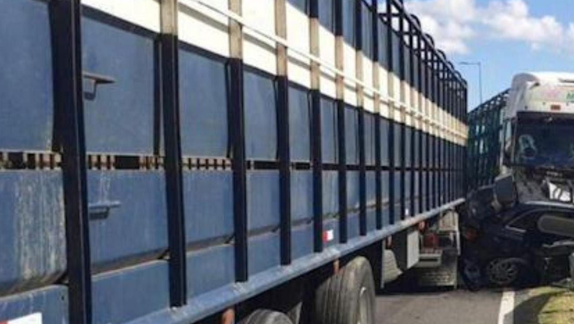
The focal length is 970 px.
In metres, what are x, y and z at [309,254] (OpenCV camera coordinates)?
(0.13, 0.53, 5.57)

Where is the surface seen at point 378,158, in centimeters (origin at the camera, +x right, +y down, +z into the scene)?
(75, -3, 793)

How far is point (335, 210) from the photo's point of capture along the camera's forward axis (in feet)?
20.5

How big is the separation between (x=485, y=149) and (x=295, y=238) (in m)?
15.4

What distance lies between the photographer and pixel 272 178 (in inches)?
188

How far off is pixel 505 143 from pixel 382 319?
545 centimetres

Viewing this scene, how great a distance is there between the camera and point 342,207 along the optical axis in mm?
6431

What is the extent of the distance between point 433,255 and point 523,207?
185 cm

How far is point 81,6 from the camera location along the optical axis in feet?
9.24

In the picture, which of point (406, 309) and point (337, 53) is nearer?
point (337, 53)

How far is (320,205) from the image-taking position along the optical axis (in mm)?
5688

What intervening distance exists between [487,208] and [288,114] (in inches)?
390

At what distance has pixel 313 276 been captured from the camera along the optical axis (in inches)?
243

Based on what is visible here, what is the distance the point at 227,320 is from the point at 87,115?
57.2 inches

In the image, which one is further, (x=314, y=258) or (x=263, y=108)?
(x=314, y=258)

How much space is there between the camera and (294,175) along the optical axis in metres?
5.18

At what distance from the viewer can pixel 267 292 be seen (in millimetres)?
5046

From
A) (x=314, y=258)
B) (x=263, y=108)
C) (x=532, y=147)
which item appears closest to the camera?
(x=263, y=108)

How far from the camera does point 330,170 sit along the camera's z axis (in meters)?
6.10

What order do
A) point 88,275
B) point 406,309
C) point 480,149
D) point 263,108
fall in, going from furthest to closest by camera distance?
point 480,149 > point 406,309 > point 263,108 > point 88,275

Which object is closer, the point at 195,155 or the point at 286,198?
the point at 195,155

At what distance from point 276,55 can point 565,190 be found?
10588 mm

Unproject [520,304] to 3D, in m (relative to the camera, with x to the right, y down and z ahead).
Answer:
(2.98, 1.82, 12.26)
